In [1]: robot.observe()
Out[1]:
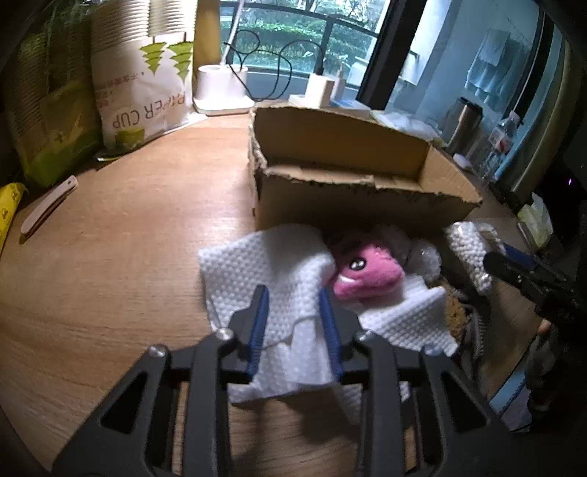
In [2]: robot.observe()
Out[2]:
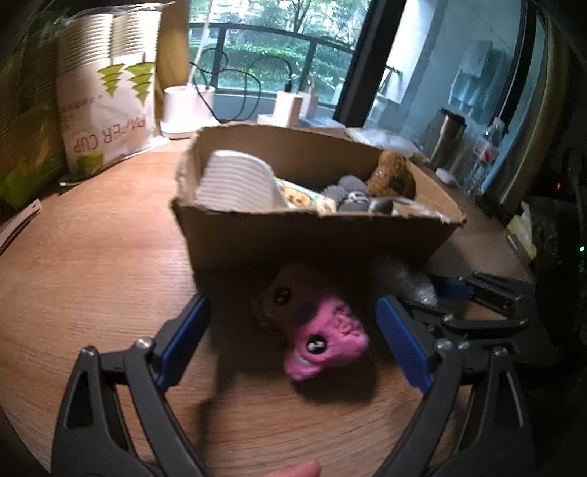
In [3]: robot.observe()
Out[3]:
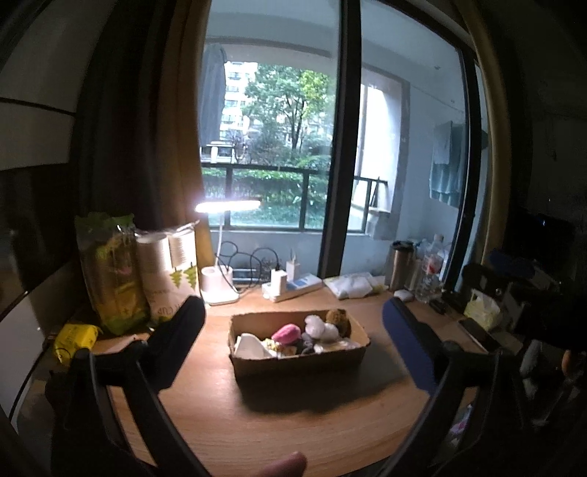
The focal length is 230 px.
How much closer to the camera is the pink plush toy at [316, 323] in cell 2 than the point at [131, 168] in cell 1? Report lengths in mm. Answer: 84 millimeters
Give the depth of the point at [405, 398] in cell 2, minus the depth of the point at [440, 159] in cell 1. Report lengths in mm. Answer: -141 millimeters
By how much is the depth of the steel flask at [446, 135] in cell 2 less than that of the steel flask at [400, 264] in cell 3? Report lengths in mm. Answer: 265 millimeters
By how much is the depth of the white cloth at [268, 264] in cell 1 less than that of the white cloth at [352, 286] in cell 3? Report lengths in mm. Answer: 536 millimeters
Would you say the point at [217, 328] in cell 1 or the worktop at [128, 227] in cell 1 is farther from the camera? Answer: The worktop at [128, 227] in cell 1
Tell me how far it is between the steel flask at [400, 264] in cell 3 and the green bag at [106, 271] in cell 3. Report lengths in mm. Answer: 813 millimeters
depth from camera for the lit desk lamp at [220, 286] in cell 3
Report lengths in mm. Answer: 600 millimeters
